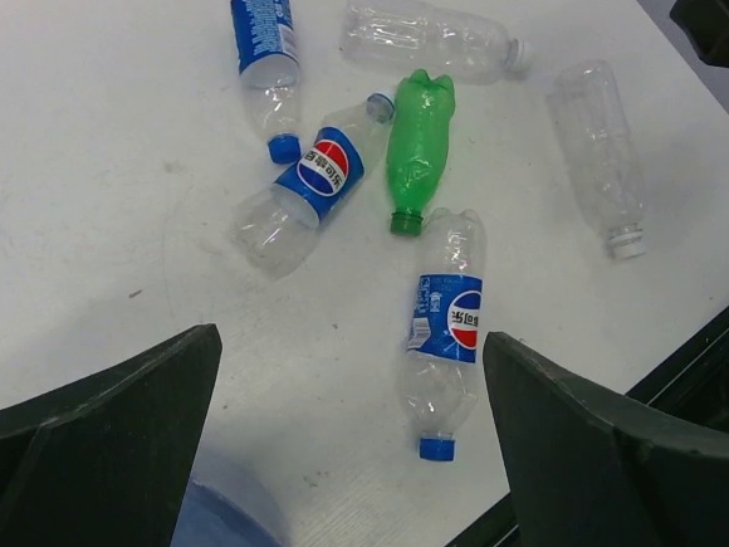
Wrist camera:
1. which is nearer, the surface at (660, 370) or the surface at (371, 455)
the surface at (371, 455)
2. which is nearer, the surface at (542, 190) or the surface at (347, 375)
the surface at (347, 375)
3. Find the distance between the surface at (616, 303) and the camera. In centimeters, please.
52.5 cm
4. The surface at (616, 303) to the surface at (542, 190), how far? In centimeters, please.
14.5 cm
5. Distance of the surface at (328, 101) relative to the surface at (347, 375)? In centimeters, please.
28.7 cm
6. how far the surface at (371, 455) from the surface at (125, 38)
In centimeters, please.
48.3 cm
7. In this image, is the surface at (125, 38) over 100 cm away from the camera?
no
8. What's the camera's distance to the surface at (328, 101)? In centimeters, please.
52.8 cm
